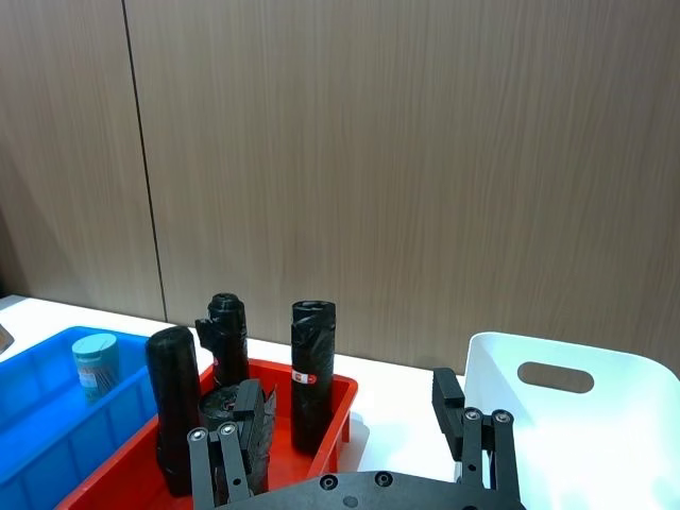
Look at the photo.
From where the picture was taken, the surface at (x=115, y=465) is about 34.7 cm away.
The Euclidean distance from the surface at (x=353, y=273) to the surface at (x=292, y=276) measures 9.7 cm.
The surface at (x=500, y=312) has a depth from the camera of 55.8 cm.
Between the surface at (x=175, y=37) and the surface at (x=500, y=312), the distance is 58.8 cm.
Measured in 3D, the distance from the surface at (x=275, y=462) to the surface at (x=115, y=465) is 15.8 cm.
